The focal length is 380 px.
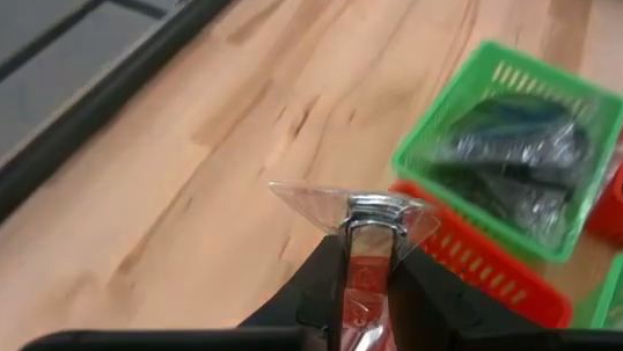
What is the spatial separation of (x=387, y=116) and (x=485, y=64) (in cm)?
8.8

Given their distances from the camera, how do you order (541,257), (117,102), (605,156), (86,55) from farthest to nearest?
(86,55), (117,102), (605,156), (541,257)

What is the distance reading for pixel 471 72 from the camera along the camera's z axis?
0.943ft

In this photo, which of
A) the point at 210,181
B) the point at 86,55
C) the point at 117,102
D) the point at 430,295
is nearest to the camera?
the point at 430,295

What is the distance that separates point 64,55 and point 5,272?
1.772 m

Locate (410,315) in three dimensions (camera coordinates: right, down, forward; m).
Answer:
(0.021, 0.029, 0.077)

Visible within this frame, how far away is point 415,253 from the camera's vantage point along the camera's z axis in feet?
0.298

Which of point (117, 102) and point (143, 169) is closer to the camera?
point (143, 169)

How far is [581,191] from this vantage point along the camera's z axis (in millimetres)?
213

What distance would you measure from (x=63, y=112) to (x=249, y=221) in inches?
6.98

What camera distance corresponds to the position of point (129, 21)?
1.808 meters

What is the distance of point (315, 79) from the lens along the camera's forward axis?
35.0cm

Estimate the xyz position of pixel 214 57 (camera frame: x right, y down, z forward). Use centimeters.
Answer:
(-9.2, -11.3, 36.9)

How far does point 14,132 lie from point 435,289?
1.809 m

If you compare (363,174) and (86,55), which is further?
(86,55)

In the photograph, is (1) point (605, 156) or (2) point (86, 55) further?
(2) point (86, 55)

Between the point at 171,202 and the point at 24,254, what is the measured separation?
100 millimetres

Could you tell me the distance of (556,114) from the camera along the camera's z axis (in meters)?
0.227

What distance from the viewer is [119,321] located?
23.8cm

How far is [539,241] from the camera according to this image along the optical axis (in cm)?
20.2

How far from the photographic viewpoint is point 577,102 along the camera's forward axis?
269mm

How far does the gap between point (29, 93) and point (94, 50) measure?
1.027ft

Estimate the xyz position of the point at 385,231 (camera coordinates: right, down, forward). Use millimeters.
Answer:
(16, 12, 82)
